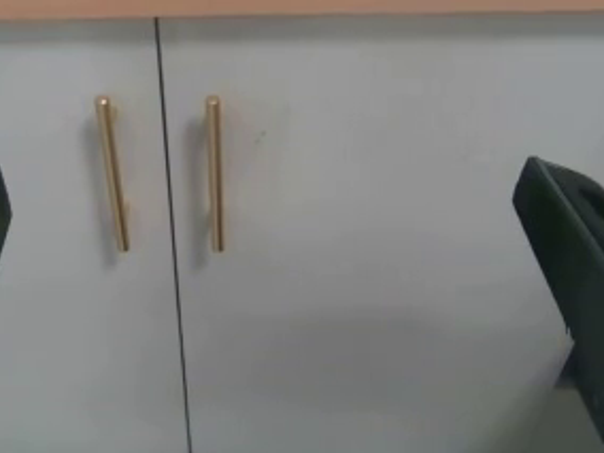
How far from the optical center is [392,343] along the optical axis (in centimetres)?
72.2

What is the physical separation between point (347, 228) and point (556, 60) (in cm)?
20.7

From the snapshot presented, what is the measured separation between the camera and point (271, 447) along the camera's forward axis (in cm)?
83.8

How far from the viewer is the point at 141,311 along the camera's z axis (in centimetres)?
65.0

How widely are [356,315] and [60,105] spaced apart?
1.146 ft

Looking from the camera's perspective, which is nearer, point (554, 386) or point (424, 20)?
point (424, 20)

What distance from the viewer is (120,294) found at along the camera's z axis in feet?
2.07

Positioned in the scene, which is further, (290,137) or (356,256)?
(356,256)

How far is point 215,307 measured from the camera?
65.7 cm

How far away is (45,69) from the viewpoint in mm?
469

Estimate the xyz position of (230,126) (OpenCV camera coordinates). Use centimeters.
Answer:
(-5.6, -7.6, 52.4)

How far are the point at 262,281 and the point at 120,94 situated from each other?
0.755 feet

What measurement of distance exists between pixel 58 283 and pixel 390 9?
0.37 m

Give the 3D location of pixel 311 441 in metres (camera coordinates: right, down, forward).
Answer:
(0.007, 0.254, 0.834)

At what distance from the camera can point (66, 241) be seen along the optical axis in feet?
1.90

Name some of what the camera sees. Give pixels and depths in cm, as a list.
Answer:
- cabinet doors (173,354): 69.7 cm

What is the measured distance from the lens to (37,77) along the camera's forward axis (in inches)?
18.61

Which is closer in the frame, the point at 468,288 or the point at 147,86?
the point at 147,86
